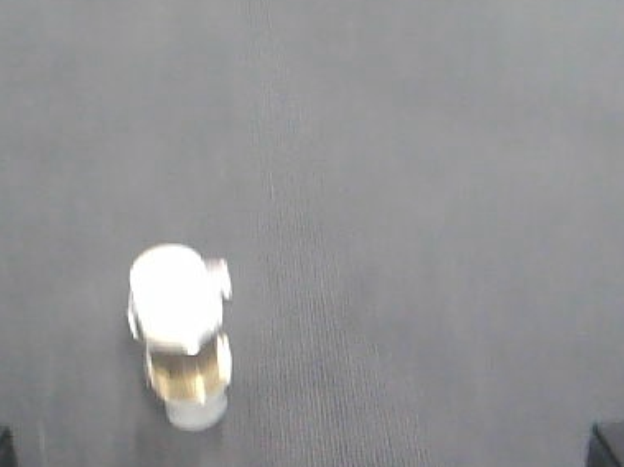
Give me the direct distance from the surface at (471, 112) to the conveyor at (478, 212).
roughly 10cm
Let me know the depth of the surface at (234, 203).
It's roughly 51cm from the lens.
farther from camera: the conveyor at (478, 212) or the surface at (422, 385)?
The conveyor at (478, 212) lies farther out.
How far apart, point to point, are the surface at (234, 203) and the surface at (392, 349)?
Around 14cm.
Which of the surface at (106, 324) and the surface at (471, 112) is at the front, depth-wise?
It's the surface at (106, 324).
What distance is the surface at (392, 349) from the camera at?
That's 44cm.
